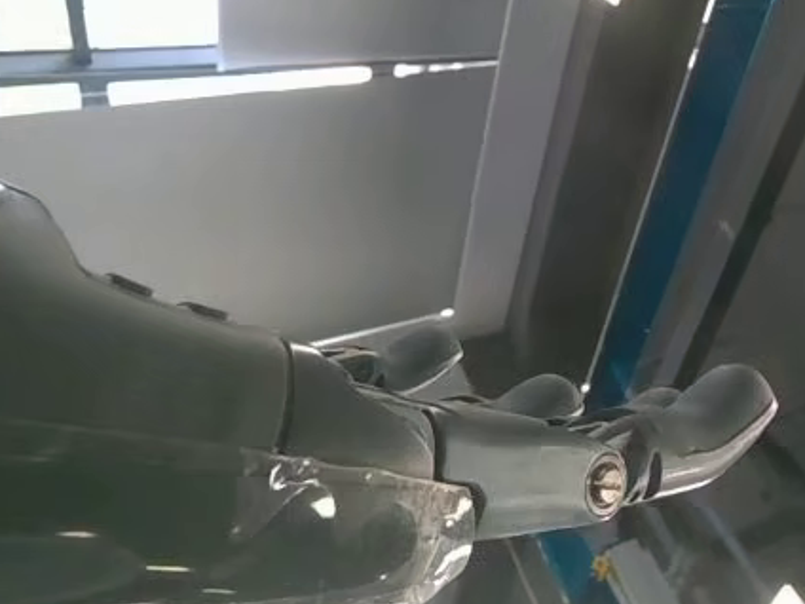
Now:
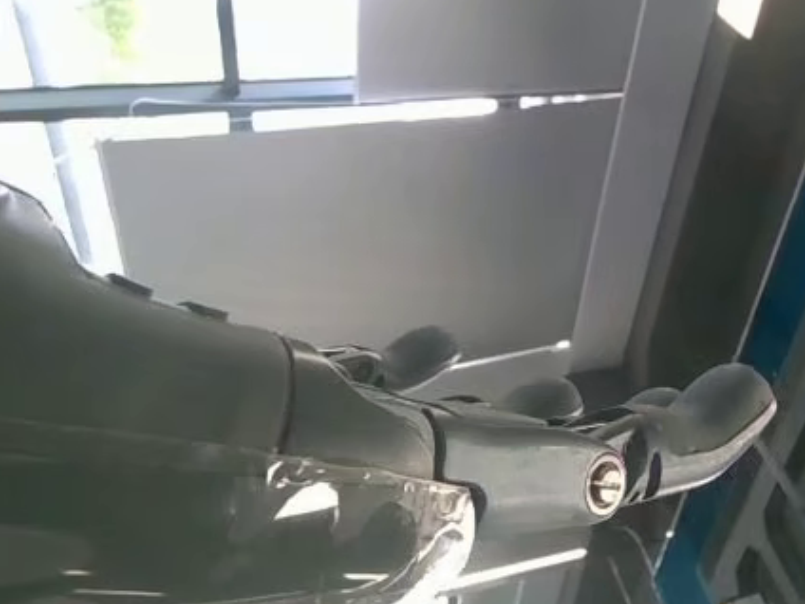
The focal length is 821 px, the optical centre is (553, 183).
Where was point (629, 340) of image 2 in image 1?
[510, 307]
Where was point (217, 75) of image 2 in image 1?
[65, 43]
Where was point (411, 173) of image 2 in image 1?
[281, 145]
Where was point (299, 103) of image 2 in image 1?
[158, 72]
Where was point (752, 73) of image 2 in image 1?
[619, 40]
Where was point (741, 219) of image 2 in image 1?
[615, 184]
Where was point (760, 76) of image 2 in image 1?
[626, 44]
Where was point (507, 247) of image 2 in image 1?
[385, 218]
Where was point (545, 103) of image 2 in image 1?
[422, 71]
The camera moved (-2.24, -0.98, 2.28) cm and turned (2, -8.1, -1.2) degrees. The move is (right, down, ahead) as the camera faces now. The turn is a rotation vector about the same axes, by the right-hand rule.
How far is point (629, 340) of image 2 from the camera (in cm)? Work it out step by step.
In image 1: (510, 307)
Lens distortion: small
With the camera's turn undone = (510, 307) rotated by (-2, 8.1, 1.2) degrees = (623, 337)
Disparity in x = 623 - 629 = -6 px, too small to triangulate
Estimated depth ≈ 295.9 cm
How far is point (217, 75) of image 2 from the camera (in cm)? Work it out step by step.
In image 1: (65, 43)
Lens distortion: small
With the camera's turn undone = (65, 43) rotated by (-2, 8.1, 1.2) degrees = (215, 73)
Disparity in x = 215 - 217 = -2 px, too small to triangulate
Estimated depth ≈ 221.1 cm
